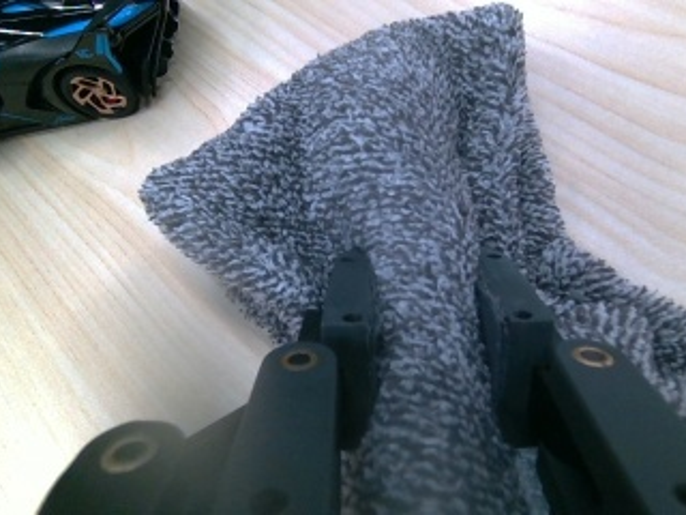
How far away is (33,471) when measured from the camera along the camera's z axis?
122 mm

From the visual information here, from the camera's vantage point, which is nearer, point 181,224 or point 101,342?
point 181,224

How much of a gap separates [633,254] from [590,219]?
13mm

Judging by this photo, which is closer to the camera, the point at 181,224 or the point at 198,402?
the point at 181,224

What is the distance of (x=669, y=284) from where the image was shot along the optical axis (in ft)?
0.344

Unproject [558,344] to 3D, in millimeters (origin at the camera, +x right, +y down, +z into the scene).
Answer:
(33, 13, 68)

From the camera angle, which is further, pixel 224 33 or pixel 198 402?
pixel 224 33

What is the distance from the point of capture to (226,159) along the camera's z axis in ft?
0.337

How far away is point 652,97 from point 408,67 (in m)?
0.076

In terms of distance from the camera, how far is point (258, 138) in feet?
0.348

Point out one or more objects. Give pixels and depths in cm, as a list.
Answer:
- grey cloth (384,138): 9.8 cm

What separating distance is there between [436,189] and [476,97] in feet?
0.109

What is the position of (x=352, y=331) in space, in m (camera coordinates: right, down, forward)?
(0.002, 0.011, 0.071)

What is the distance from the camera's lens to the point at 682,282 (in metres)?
0.104

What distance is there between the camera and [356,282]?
8.3 cm

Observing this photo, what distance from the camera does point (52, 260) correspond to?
15.0 centimetres

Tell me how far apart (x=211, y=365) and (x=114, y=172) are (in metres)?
0.079

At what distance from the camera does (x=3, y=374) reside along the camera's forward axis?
13.6 centimetres
